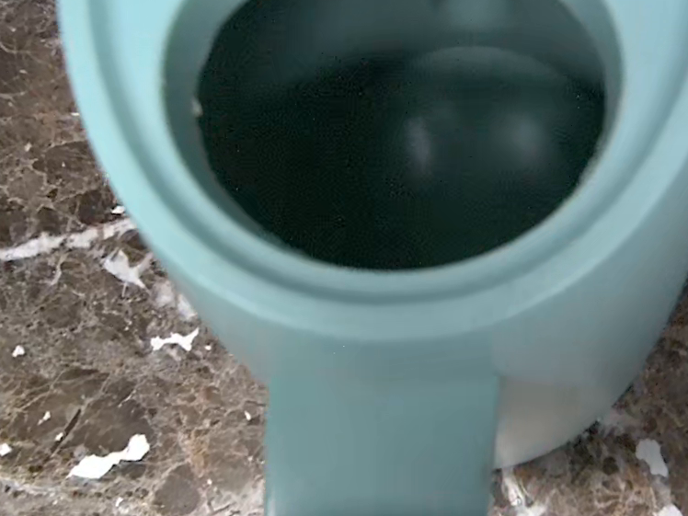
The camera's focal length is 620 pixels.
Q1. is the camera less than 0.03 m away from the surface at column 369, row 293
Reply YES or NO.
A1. NO.

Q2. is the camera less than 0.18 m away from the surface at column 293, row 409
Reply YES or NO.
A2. YES.

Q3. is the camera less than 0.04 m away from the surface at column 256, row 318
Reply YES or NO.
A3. NO.

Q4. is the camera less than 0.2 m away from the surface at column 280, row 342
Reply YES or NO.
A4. YES.

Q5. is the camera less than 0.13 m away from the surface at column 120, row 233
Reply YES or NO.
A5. NO.

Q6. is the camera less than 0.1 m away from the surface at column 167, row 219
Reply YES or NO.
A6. YES.

